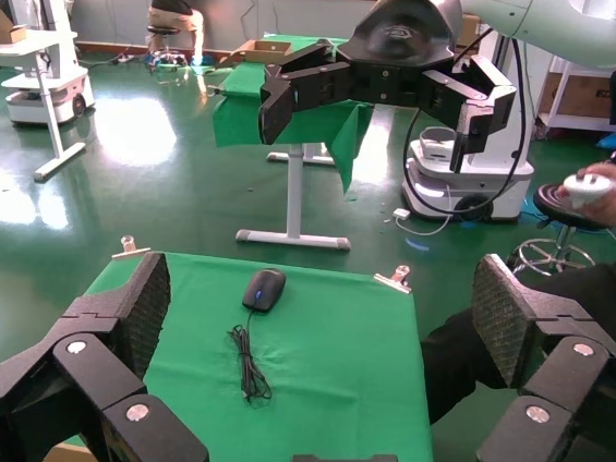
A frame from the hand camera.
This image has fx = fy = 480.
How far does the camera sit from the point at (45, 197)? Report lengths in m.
2.64 metres
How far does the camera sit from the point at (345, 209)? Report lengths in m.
2.67 metres
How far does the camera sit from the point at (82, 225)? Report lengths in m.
2.43 metres
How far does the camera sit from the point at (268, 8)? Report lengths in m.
4.93 metres
